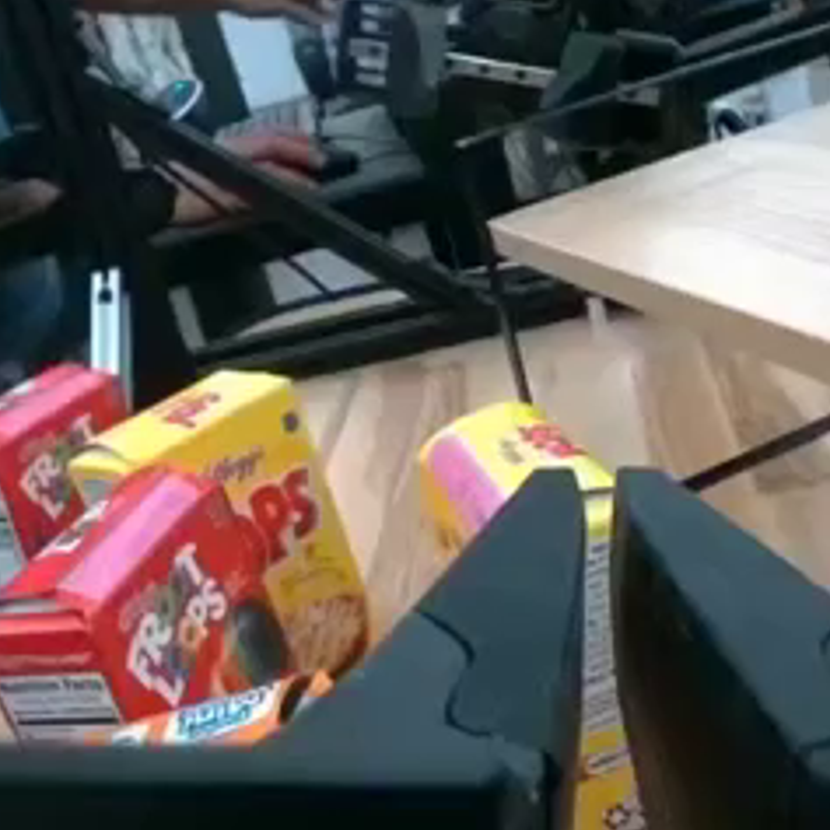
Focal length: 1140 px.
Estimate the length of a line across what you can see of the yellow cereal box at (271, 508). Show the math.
Real size: about 10.8 cm
Endpoints: (145, 410), (360, 578)
Apparent size = sqrt((360 - 145)^2 + (578 - 410)^2) = 273 px
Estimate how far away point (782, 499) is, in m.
0.45
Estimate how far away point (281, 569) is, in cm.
41.7
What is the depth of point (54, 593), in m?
0.30
